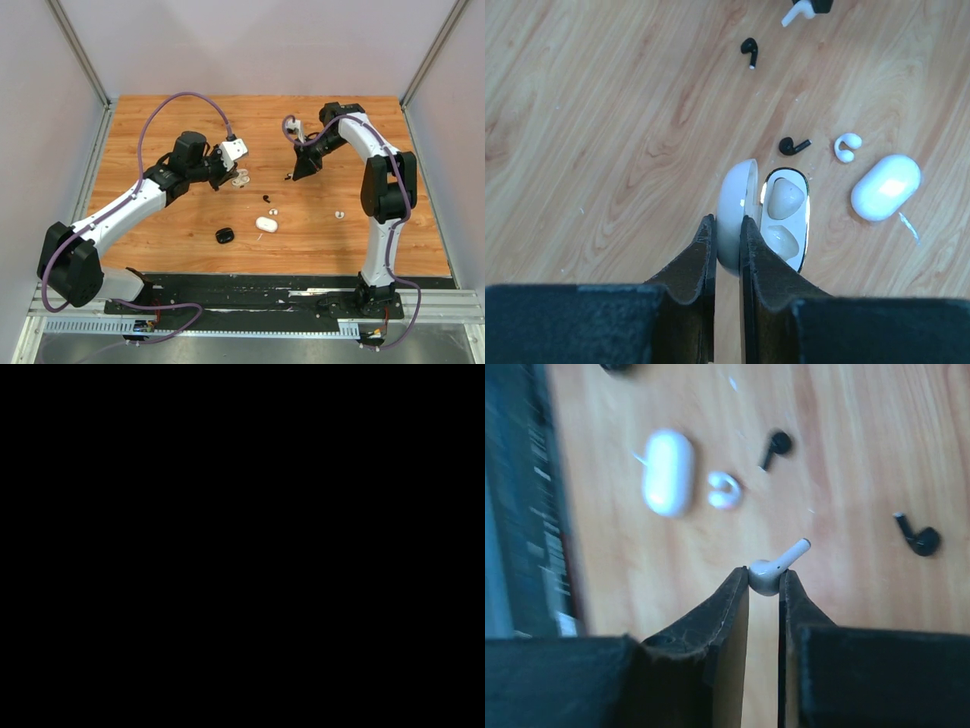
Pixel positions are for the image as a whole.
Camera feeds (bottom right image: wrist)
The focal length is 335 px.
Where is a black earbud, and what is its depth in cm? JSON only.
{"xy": [919, 537], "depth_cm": 20.0}
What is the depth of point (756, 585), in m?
0.138
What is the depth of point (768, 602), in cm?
25.7
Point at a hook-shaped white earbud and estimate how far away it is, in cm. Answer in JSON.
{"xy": [723, 491], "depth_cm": 26.2}
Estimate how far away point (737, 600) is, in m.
0.106
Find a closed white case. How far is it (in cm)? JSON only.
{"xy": [669, 473], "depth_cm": 25.8}
